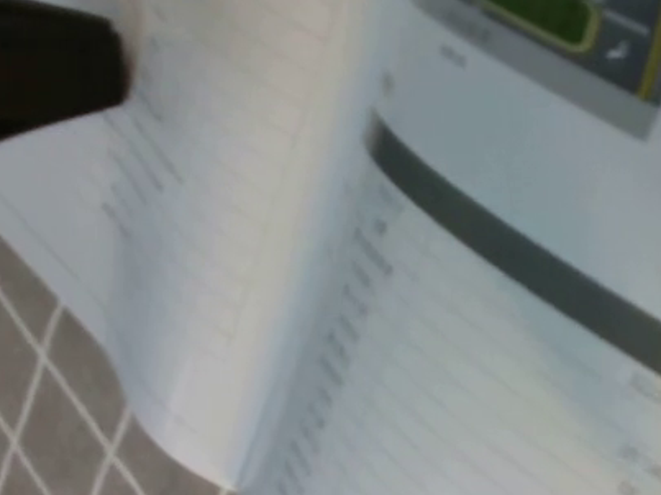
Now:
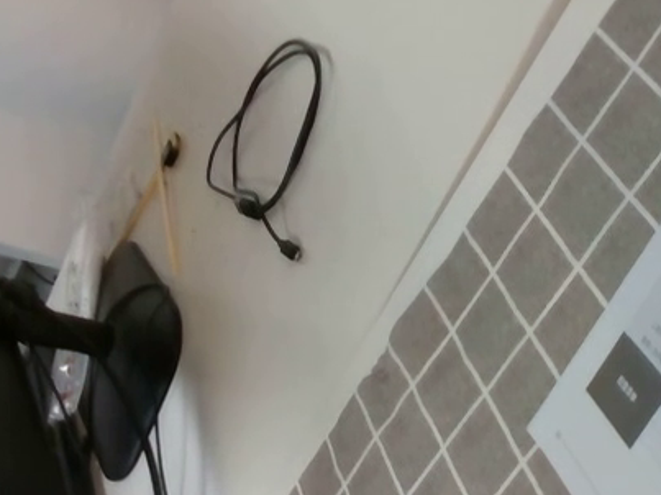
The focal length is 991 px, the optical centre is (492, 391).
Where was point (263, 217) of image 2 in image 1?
out of view
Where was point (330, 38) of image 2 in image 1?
out of view
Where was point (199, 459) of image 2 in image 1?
out of view
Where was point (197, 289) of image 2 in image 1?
out of view
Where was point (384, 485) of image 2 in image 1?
out of view
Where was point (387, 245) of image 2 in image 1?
out of view
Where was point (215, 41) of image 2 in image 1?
out of view
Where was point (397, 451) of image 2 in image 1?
out of view
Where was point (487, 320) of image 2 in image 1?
out of view
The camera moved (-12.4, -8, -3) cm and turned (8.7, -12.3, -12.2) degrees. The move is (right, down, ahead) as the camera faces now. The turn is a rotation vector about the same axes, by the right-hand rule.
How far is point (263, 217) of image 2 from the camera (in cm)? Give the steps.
In image 1: out of view, so can't triangulate
Depth: about 72.3 cm
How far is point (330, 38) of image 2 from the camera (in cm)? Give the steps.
In image 1: out of view, so can't triangulate
Depth: about 70.4 cm
